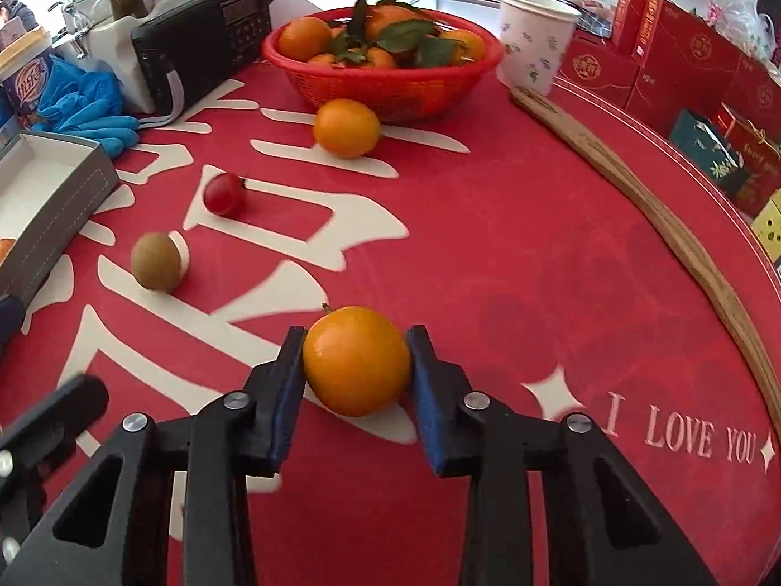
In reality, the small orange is 3.2 cm wide.
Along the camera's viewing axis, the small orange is 9.1 cm out.
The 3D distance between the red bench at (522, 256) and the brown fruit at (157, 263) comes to 16.6 cm.
